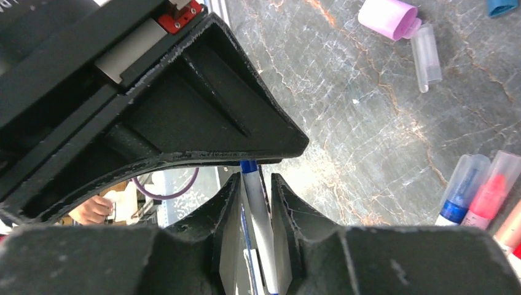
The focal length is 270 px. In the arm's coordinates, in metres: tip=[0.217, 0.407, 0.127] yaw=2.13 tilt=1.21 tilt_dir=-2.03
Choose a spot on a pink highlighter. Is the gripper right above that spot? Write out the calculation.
Pink highlighter: at (505, 168)
Spot straight below the gripper: (374, 171)
Error right in the image ≈ 0.084 m
Error up in the image ≈ 0.006 m
Image right, in the arm's axes = (cos(yaw), sin(yaw)) = (cos(2.13), sin(2.13)) = (-0.531, 0.848)
Image up, in the arm's axes = (-sin(yaw), cos(yaw)) = (-0.848, -0.531)
Move = error right · image right + error up · image up = 0.084 · (-0.531, 0.848) + 0.006 · (-0.848, -0.531) = (-0.050, 0.068) m
Target = tip + move = (0.217, 0.407) + (-0.050, 0.068) = (0.167, 0.475) m
Distance to move = √((-0.050)² + 0.068²) = 0.084 m
Lined up (within 0.02 m)? 0.084 ≥ 0.02, so no
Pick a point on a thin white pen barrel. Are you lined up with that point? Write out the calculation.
Thin white pen barrel: at (263, 230)
Spot straight below the gripper: (374, 171)
Error right in the image ≈ 0.013 m, ignoring height (the point only appears left of the landing spot because of the viewpoint)
Error up in the image ≈ -0.025 m
Image right, in the arm's axes = (cos(yaw), sin(yaw)) = (cos(2.13), sin(2.13)) = (-0.531, 0.848)
Image up, in the arm's axes = (-sin(yaw), cos(yaw)) = (-0.848, -0.531)
Move = error right · image right + error up · image up = 0.013 · (-0.531, 0.848) + (-0.025) · (-0.848, -0.531) = (0.014, 0.024) m
Target = tip + move = (0.217, 0.407) + (0.014, 0.024) = (0.231, 0.431) m
Distance to move = √(0.014² + 0.024²) = 0.028 m
Lined up (within 0.02 m)? 0.028 ≥ 0.02, so no
